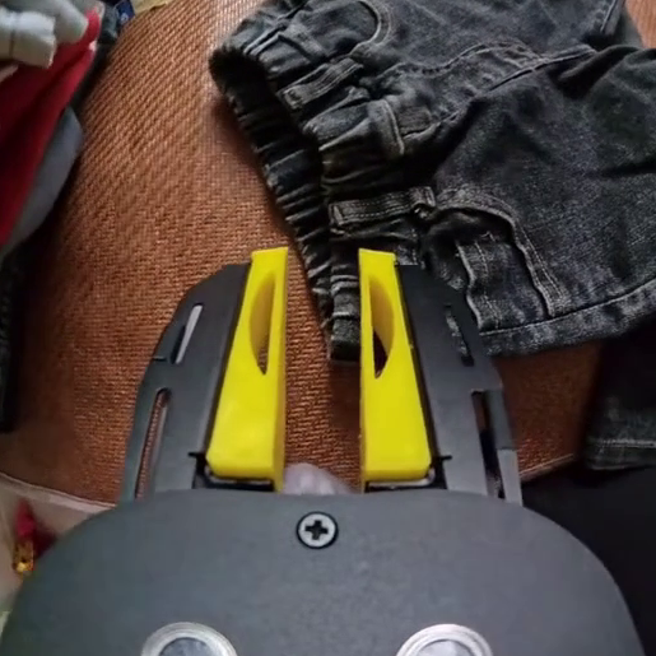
Question: From this vantage point, how far off is the spot at (626,85)?
Answer: Approximately 15.1 in.

Question: Estimate the camera's range to the spot at (539,353).
Answer: Approximately 18.3 in.

Question: Work out how far the spot at (68,499) is from the camera's viewpoint.
Answer: Approximately 19.0 in.

Question: If you stretched a string from the spot at (633,172) straight to the spot at (68,499), how long would it be?
Answer: Approximately 42.7 in.

Question: Need depth of the spot at (110,419) from the camera.
Answer: Approximately 18.9 in.

Question: how far away is the spot at (391,124) from the camera in this shot
Answer: Approximately 16.0 in.

